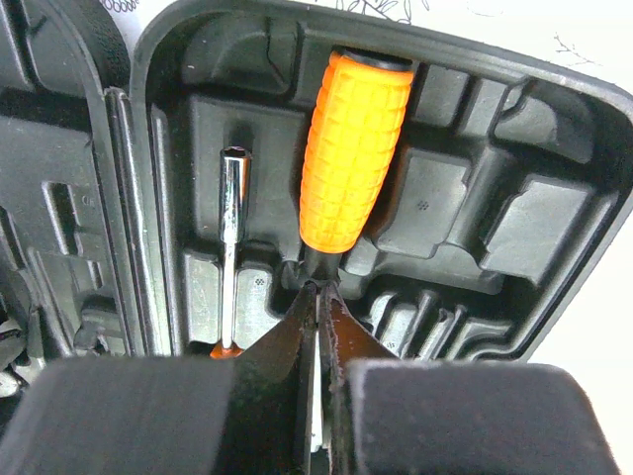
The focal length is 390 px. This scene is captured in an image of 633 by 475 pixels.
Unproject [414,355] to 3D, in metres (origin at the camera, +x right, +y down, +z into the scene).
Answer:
(0.038, 0.046, 0.156)

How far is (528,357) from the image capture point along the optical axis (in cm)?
14.7

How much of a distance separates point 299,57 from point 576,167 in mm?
87

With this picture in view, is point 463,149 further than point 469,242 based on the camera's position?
No

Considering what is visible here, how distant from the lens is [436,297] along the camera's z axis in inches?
5.65

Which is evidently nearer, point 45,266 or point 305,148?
point 305,148

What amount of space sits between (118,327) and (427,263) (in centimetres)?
13.4

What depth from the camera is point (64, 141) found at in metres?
0.11

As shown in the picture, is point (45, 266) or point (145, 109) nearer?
point (145, 109)

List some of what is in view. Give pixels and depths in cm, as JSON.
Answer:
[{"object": "orange driver", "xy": [357, 148], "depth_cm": 9.6}, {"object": "seated driver", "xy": [232, 227], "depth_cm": 12.8}, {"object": "case", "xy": [446, 197], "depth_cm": 11.4}]

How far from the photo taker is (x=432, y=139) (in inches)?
4.39

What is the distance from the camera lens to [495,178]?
0.12 m

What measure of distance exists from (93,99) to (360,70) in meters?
0.07

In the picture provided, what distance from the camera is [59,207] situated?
12.2 cm

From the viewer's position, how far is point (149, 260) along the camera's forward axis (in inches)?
4.95

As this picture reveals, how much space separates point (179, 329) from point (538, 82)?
0.484ft

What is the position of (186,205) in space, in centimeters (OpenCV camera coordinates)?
(-4.3, -1.2, 12.5)

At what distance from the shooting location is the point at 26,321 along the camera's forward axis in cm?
18.3
